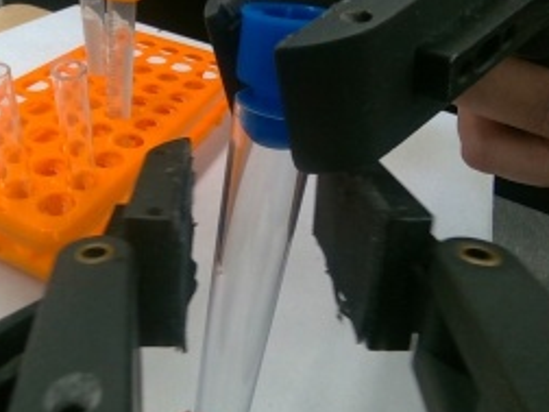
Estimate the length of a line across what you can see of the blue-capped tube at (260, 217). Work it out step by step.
Real span ≈ 1.5 cm
Opposite edges: (220, 213), (295, 222)
Span in the image = √((295 − 220)² + (222 − 213)²) = 76 px
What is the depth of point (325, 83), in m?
0.067
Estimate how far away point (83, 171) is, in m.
0.249
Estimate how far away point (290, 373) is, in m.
0.227
